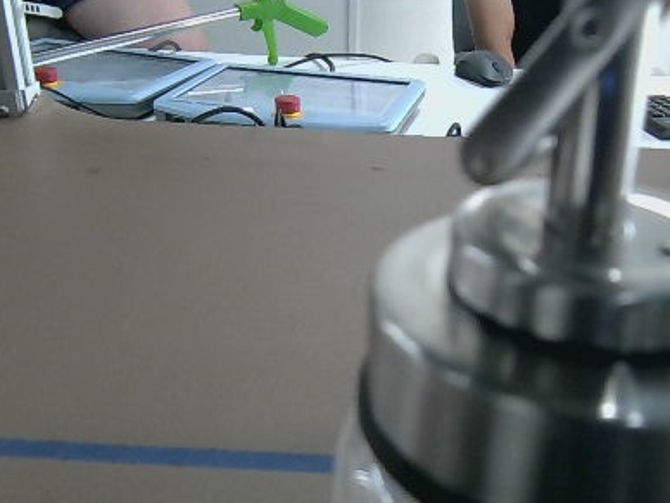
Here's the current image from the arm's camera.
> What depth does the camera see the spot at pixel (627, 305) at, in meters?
Depth: 0.075 meters.
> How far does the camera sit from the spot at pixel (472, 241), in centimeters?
About 8.5 centimeters.
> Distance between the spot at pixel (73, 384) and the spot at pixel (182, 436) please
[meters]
Close to 0.062 meters.
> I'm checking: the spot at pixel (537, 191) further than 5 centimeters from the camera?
yep
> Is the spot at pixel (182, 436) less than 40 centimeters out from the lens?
yep
